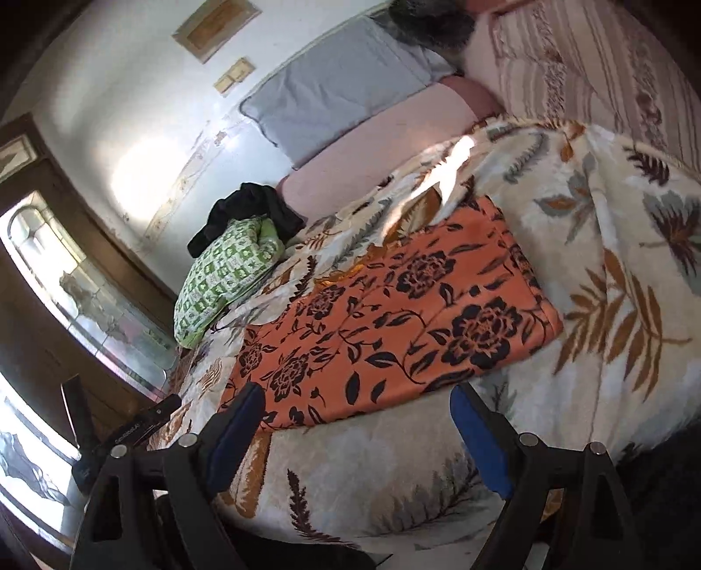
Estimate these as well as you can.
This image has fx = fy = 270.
From the lens, point (322, 301) is about 39.7 centimeters away.
The z-distance from the camera to point (526, 145) is 36.5 centimeters.
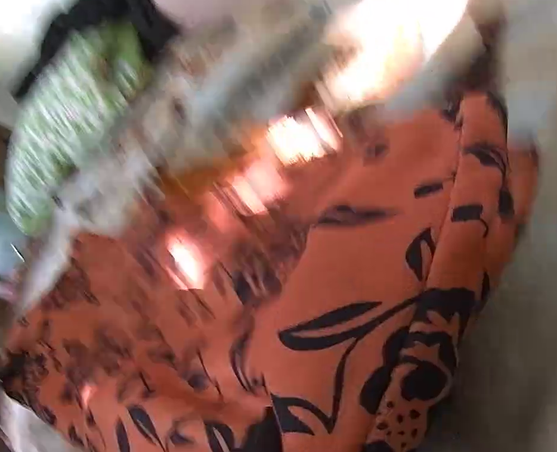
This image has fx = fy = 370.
From the lens, point (321, 405) is about 8.5 centimeters away.
The z-distance from the camera to the garment located at (299, 287) is 11.3 centimeters.
